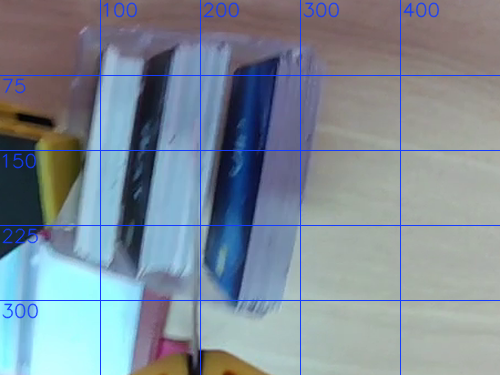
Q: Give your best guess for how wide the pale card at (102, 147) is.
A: Roughly 0.017 metres
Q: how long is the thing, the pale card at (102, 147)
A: Roughly 0.084 metres
